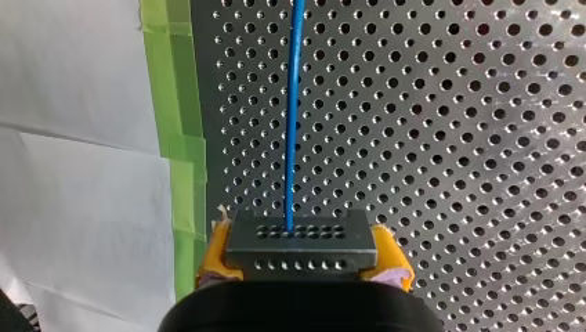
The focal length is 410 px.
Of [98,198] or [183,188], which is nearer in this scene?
[183,188]

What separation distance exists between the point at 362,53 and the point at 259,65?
0.090 metres

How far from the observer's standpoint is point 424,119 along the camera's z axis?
0.334m

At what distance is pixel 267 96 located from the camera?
0.366 m

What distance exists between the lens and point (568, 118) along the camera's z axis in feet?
0.997

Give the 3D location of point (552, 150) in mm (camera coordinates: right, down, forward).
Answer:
(194, -21, 315)

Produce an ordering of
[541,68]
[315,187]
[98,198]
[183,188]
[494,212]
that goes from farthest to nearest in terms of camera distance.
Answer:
[98,198]
[183,188]
[315,187]
[494,212]
[541,68]

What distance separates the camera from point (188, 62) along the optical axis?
37.7 cm

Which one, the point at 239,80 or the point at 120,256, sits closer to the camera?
the point at 239,80

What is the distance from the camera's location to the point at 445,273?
37.6 cm

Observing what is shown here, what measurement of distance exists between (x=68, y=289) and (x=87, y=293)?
0.039m

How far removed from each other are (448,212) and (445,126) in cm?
7.5

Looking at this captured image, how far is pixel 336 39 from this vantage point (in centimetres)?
33.3

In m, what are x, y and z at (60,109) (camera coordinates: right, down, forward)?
(-0.251, -0.072, 0.448)

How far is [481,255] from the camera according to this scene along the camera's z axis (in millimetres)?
360

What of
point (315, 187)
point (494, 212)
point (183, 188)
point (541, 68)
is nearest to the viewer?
point (541, 68)

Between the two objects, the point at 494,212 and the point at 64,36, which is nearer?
the point at 494,212

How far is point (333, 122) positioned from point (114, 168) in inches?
9.86

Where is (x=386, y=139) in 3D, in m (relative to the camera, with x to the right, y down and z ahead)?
(0.077, -0.032, 0.349)

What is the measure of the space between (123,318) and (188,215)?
20.7 cm

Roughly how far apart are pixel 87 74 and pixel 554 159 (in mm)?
426

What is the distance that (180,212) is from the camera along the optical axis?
0.443 metres

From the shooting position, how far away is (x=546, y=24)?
288 millimetres
